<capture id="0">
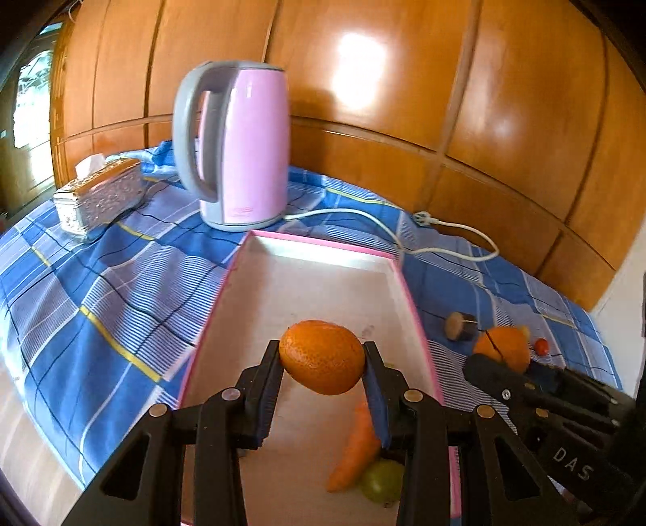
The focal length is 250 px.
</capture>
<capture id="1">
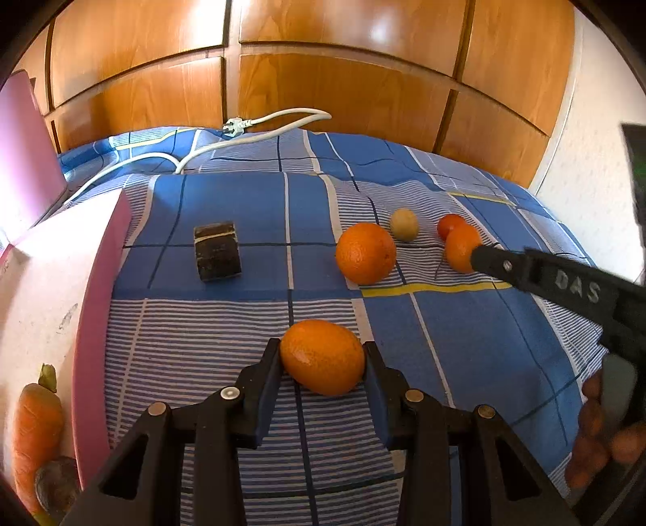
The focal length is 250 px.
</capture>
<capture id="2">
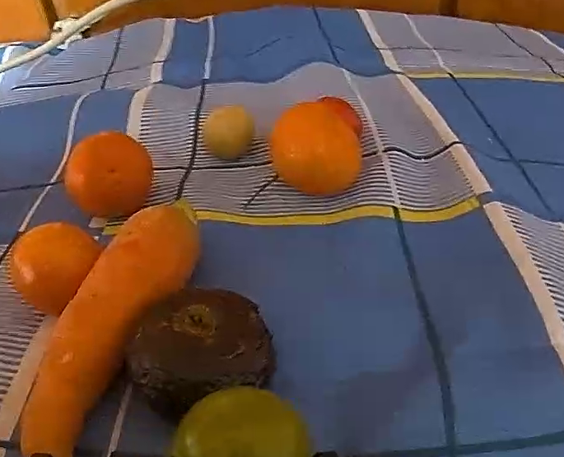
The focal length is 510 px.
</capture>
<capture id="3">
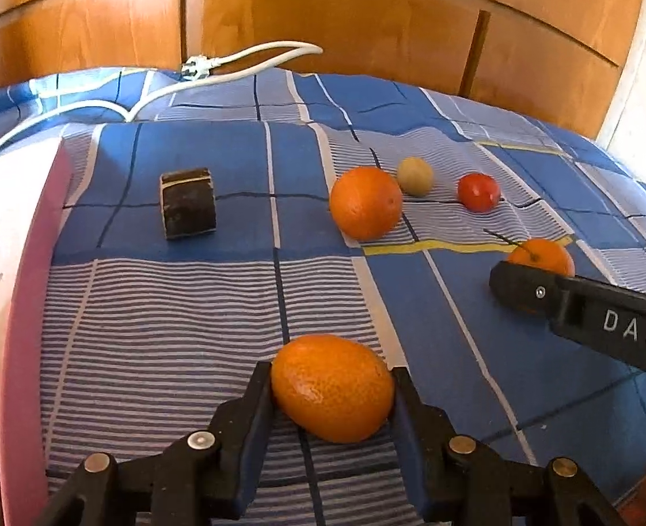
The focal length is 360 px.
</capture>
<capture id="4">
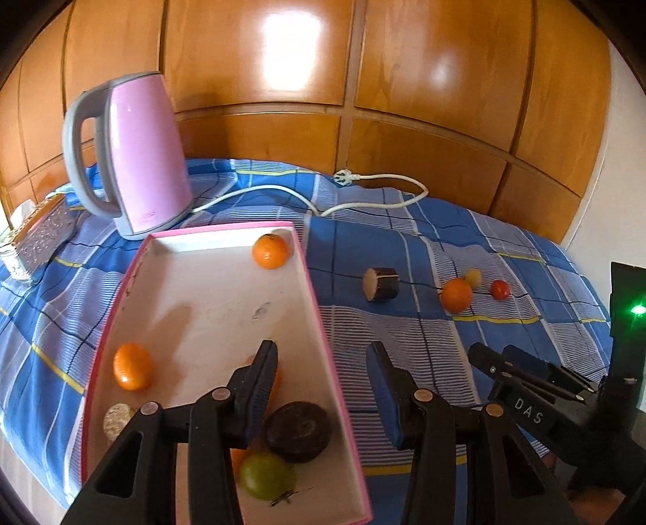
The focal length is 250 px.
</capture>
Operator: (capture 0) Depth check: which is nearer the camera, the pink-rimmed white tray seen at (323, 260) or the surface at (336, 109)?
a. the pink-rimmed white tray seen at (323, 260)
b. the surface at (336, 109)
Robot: a
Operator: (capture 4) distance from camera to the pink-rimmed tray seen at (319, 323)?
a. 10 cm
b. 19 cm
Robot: b
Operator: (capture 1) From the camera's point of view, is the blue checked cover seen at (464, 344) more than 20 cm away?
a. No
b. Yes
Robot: a
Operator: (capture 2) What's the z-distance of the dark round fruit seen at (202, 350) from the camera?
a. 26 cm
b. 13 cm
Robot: b
